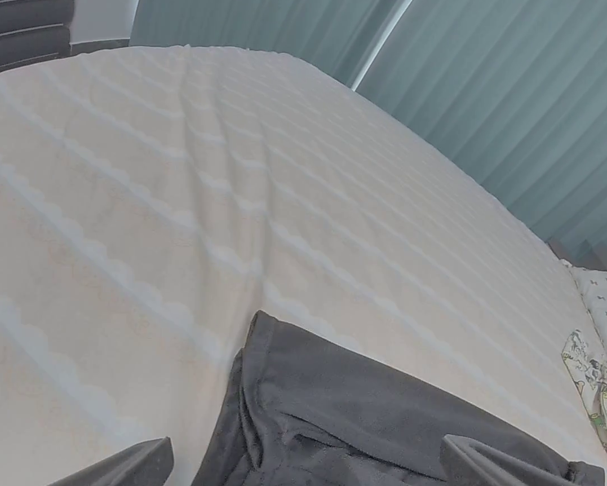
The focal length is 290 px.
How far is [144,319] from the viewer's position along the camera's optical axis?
17.6 centimetres

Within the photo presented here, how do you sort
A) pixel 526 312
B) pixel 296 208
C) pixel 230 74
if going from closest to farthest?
pixel 296 208
pixel 526 312
pixel 230 74

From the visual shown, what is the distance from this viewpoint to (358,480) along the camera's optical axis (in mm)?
146

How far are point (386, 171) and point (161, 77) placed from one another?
1.532 feet

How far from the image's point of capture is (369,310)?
284 millimetres

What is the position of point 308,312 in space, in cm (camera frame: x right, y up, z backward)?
(0.4, -5.9, -24.7)

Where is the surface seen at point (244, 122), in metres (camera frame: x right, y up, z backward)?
(-0.094, 0.196, -0.464)

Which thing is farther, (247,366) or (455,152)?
(455,152)

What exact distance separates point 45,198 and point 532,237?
4.989 ft

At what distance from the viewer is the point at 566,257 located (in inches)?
51.68

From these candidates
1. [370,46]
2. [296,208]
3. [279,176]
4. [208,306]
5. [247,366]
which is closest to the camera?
[247,366]

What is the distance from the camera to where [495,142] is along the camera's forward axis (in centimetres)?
135.3

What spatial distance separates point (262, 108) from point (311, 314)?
0.446 metres

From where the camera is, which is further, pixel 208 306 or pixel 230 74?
pixel 230 74

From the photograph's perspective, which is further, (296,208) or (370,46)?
(370,46)

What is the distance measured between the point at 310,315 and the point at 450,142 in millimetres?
1538

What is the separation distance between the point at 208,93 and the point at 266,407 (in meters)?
0.506

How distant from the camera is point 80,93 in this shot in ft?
1.120

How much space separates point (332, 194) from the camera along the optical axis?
0.415 meters

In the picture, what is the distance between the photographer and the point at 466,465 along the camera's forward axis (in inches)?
2.43

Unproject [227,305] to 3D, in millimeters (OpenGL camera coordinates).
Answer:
(-58, -47, -215)

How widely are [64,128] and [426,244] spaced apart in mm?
524

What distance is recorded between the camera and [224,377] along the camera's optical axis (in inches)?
6.82
